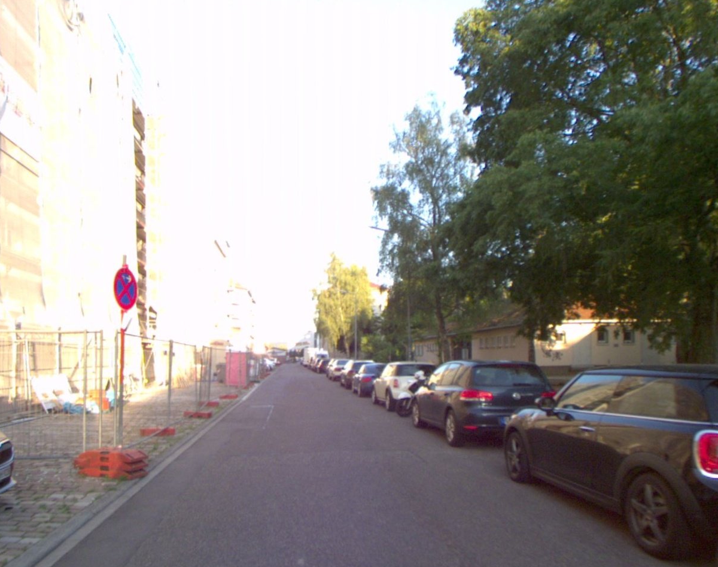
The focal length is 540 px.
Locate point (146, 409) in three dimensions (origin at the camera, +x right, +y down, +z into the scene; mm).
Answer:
(-6789, 3987, 16208)

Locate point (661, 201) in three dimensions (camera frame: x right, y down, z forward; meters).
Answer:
(5.54, -1.43, 11.43)

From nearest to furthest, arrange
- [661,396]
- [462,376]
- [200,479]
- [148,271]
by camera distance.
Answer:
[661,396], [200,479], [462,376], [148,271]

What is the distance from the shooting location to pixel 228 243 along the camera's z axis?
75.0m

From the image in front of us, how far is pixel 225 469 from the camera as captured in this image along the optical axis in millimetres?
7918

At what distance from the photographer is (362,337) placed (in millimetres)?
78021

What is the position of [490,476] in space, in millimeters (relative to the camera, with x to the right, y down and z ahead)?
(1727, 2614, 7308)

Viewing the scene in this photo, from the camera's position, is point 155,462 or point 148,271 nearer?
point 155,462

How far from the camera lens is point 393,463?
813 cm

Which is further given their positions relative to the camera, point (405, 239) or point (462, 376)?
point (405, 239)

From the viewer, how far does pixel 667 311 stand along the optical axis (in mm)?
13135

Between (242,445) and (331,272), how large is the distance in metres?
68.0

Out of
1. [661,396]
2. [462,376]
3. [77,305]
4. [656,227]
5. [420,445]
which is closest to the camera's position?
[661,396]

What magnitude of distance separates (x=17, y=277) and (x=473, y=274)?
14.1 m

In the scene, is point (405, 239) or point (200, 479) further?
point (405, 239)

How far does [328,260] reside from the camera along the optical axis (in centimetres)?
8047

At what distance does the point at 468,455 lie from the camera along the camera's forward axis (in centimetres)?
901

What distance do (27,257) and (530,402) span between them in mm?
16481

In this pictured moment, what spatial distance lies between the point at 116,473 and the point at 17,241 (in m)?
13.9

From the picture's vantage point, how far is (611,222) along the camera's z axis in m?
14.2

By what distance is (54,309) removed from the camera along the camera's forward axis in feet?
61.6

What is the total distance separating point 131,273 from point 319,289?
54.0 meters

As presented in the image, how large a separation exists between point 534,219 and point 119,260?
17.3 meters
